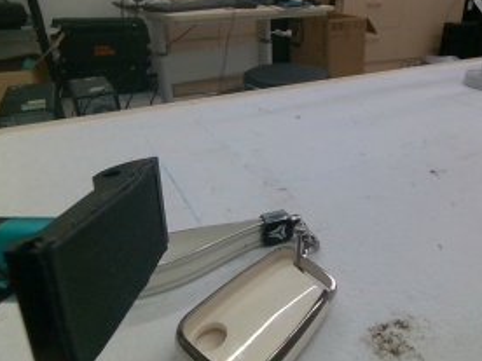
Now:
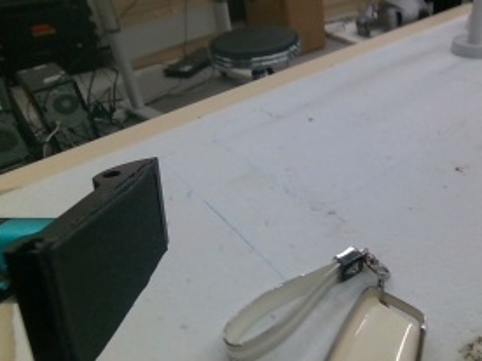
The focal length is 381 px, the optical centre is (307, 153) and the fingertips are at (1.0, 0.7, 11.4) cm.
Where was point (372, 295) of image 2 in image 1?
[286, 256]
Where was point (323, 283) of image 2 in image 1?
[239, 238]
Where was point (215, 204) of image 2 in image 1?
[171, 168]
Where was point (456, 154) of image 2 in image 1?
[436, 160]
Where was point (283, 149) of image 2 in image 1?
[260, 135]
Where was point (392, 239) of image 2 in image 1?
[336, 219]
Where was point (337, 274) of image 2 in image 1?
[259, 234]
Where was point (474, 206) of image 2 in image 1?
[438, 204]
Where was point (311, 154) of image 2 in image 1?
[285, 142]
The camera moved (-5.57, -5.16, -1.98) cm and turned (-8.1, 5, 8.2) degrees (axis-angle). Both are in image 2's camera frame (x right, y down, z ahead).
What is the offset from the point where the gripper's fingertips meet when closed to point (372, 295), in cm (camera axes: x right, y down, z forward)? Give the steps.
In image 1: (286, 256)
Lens distortion: small
Without the rotation = (286, 256) rotated by (8.1, -5, -8.2) degrees = (264, 205)
Disparity in x = 264 − 372 = -108 px
Pixels from centre = 264 − 307 = -43 px
Depth = (focal length × move right − pixels from centre × move ahead) / disparity = (381 × (-5.57) − (-43) × (-1.98)) / (-108) = (-2122.17 − 85.14) / (-108) = -2207.31 / (-108) = 20.4 cm
Right of the camera = (x − centre x) × depth / focal length = (372 − 307) × 20.4 / 381 = 3.5 cm
Down from the camera = (y − centre y) × depth / focal length = (295 − 153) × 20.4 / 381 = 7.6 cm
Offset = (right, down, depth) − fingertips = (3.5, 7.6, 20.4) − (1.0, 0.7, 11.4) = (2.5, 6.9, 9.0) cm
Would closing now pinch that exact spot? no
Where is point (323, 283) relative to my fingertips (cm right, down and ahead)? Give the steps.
In image 1: (239, 238)
Lens distortion: small
Without the rotation = (239, 238) rotated by (8.1, -5, -8.2) degrees = (215, 195)
Disparity in x = 215 − 323 = -108 px
Pixels from centre = 215 − 307 = -92 px
Depth = (focal length × move right − pixels from centre × move ahead) / disparity = (381 × (-5.57) − (-92) × (-1.98)) / (-108) = (-2122.17 − 182.16) / (-108) = -2304.33 / (-108) = 21.3 cm
Right of the camera = (x − centre x) × depth / focal length = (323 − 307) × 21.3 / 381 = 0.9 cm
Down from the camera = (y − centre y) × depth / focal length = (283 − 153) × 21.3 / 381 = 7.3 cm
Offset = (right, down, depth) − fingertips = (0.9, 7.3, 21.3) − (1.0, 0.7, 11.4) = (-0.1, 6.6, 9.9) cm
Would closing now pinch that exact spot? no
